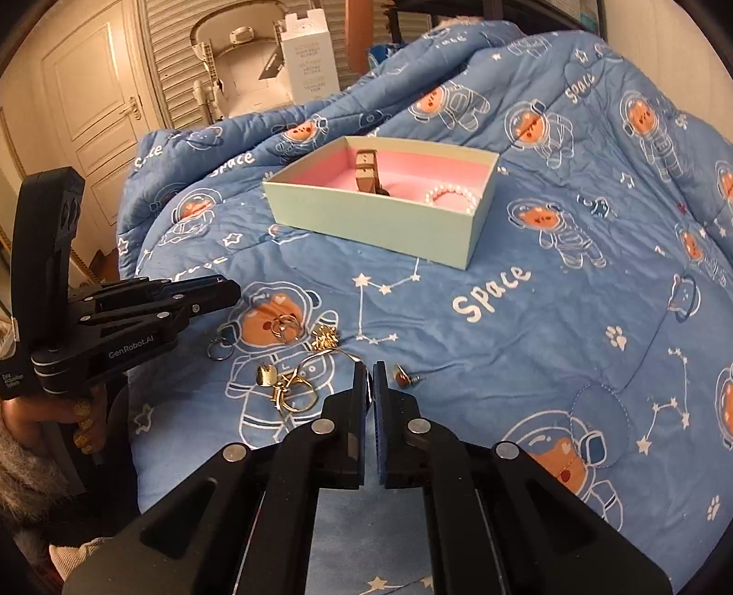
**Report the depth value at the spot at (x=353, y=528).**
97 mm.

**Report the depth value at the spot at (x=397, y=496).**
108 mm.

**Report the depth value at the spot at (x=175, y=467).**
114 mm.

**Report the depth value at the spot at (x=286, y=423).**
136 mm.

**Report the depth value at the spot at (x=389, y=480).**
66 mm.

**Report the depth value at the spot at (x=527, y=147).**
303 mm.

